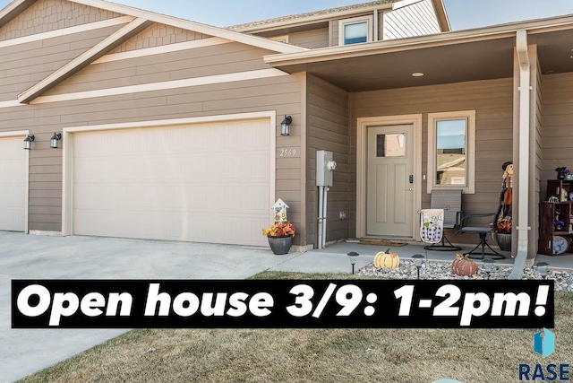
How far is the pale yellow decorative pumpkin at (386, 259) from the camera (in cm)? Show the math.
Opposite edges: (373, 259), (400, 259)
Real span ≈ 27.9 cm
Span in pixels = 400 - 373 = 27 px
Focal length ≈ 490 px
Depth = focal length · real span / span in pixels = 490 · 27.9 / 27 = 506.3 cm
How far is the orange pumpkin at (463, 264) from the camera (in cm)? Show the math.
Opposite edges: (451, 266), (478, 266)
Real span ≈ 26.7 cm
Span in pixels = 478 - 451 = 27 px
Depth = focal length · real span / span in pixels = 490 · 26.7 / 27 = 484.6 cm
